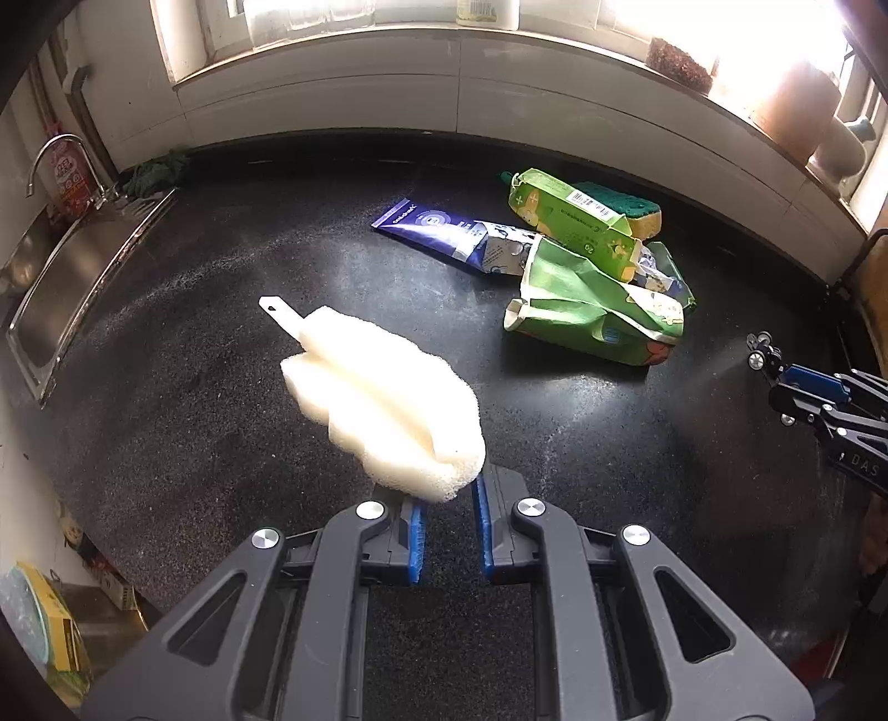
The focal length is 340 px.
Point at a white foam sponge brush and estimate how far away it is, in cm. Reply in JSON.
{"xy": [384, 405], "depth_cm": 9.2}
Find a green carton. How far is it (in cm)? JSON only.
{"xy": [571, 222], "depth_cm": 24.2}
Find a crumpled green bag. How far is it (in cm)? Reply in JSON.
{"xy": [589, 305], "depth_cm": 20.6}
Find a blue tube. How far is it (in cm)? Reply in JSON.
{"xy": [445, 232], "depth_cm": 28.2}
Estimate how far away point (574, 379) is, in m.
0.229
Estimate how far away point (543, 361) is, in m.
0.236
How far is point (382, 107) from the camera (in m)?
0.314
